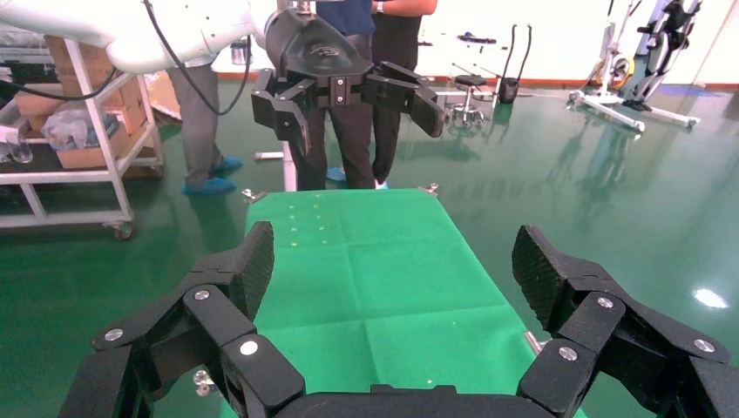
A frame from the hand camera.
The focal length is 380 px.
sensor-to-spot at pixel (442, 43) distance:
12.2 feet.
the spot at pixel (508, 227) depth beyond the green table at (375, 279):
3.8 feet.
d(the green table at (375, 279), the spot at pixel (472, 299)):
0.7 feet.
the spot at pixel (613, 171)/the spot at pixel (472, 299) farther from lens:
The spot at pixel (613, 171).
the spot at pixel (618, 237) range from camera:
6.6 feet.
